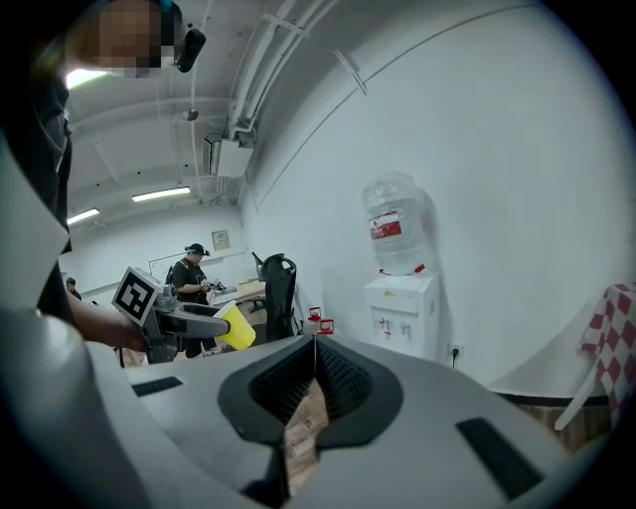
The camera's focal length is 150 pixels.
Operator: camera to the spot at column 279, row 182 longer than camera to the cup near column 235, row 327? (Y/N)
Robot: Y
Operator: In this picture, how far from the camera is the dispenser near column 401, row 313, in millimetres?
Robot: 574
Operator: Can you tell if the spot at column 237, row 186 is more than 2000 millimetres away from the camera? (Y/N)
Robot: Y
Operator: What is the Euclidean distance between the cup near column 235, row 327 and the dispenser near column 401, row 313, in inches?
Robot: 24.5
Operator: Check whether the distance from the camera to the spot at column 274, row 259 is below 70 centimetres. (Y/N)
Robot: N
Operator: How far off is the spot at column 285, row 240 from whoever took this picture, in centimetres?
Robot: 185.9
